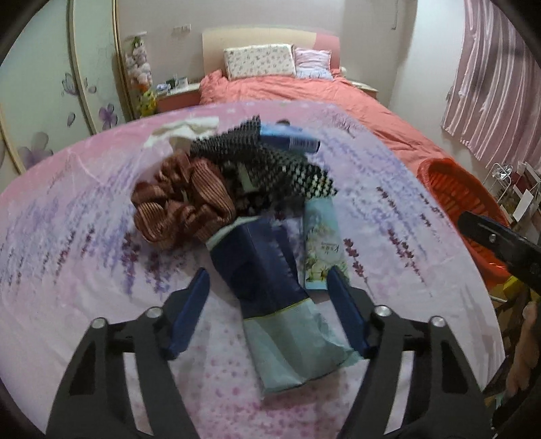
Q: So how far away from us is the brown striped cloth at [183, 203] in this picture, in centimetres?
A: 15.6 cm.
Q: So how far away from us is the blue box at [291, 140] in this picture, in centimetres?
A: 20.0 cm.
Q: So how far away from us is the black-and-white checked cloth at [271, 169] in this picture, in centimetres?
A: 16.5 cm.
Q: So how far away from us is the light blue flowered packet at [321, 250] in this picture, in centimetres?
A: 15.7 cm.
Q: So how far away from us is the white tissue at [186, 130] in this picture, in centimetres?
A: 22.8 cm.
